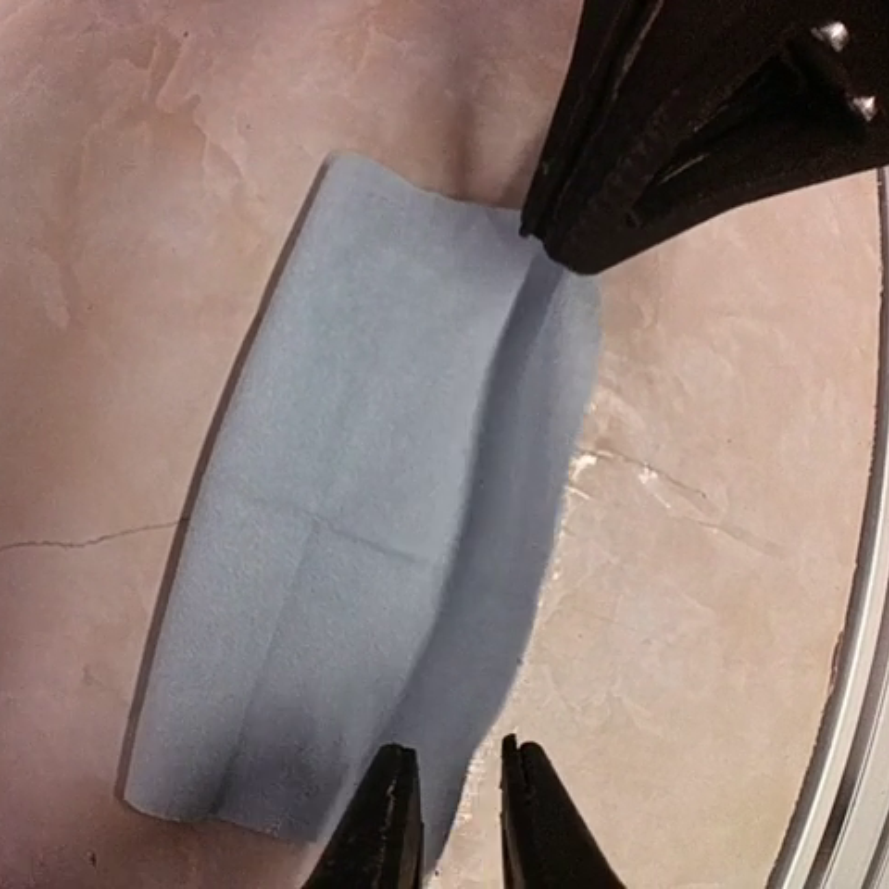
Input: how far up or down should you move the gripper, in its own frame, to line up on the cloth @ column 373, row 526? [metres]
Output: Up 0.019 metres
Input: What distance separates the cloth from the camera?
A) 0.124 metres
B) 0.085 metres
Output: A
Input: Relative to my fingertips, how far to the side is the cloth? [metres]
Output: Left 0.016 metres
